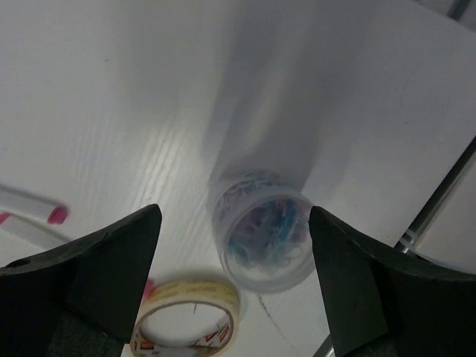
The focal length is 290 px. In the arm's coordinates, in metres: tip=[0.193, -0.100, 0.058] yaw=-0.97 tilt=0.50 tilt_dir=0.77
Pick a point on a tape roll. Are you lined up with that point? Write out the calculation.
Tape roll: pixel (212, 293)
Going straight down, the gripper lands at: (239, 192)
Error right in the image ≈ -0.024 m
Error up in the image ≈ -0.093 m
Image right, in the arm's axes = (cos(yaw), sin(yaw)) = (cos(-0.97), sin(-0.97)) = (0.565, -0.825)
Image up, in the arm's axes = (-sin(yaw), cos(yaw)) = (0.825, 0.565)
Move = error right × image right + error up × image up = -0.024 × (0.565, -0.825) + (-0.093) × (0.825, 0.565) = (-0.090, -0.033) m
New position = tip + move = (0.193, -0.100) + (-0.090, -0.033) = (0.103, -0.133) m
Distance to move = √((-0.090)² + (-0.033)²) = 0.096 m
Lined up (within 0.02 m)? 0.096 ≥ 0.02, so no
